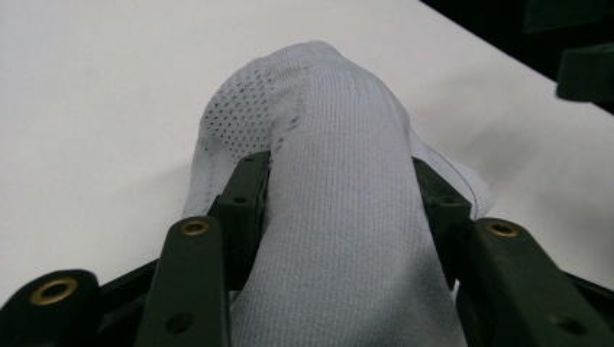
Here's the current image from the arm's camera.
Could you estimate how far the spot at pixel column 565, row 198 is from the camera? Around 25.6 cm.
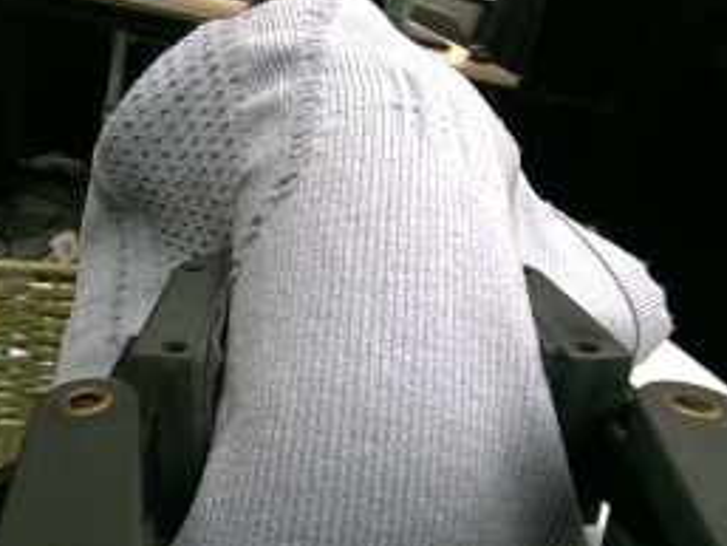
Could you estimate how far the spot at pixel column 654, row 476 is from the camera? Around 6.5 cm.
